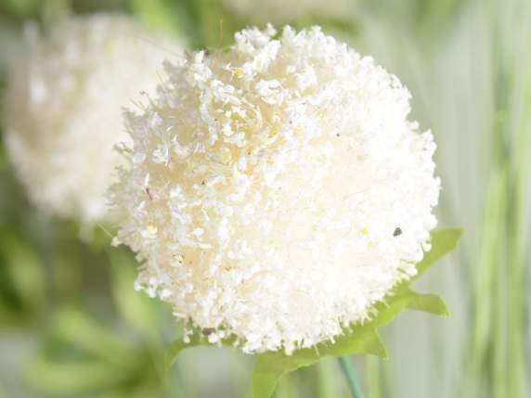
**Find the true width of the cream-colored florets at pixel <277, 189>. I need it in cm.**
Probably around 4.6 cm.

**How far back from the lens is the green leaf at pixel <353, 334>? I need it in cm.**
I'd say 16.5 cm.

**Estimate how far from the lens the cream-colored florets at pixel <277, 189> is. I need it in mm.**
That's 153 mm.

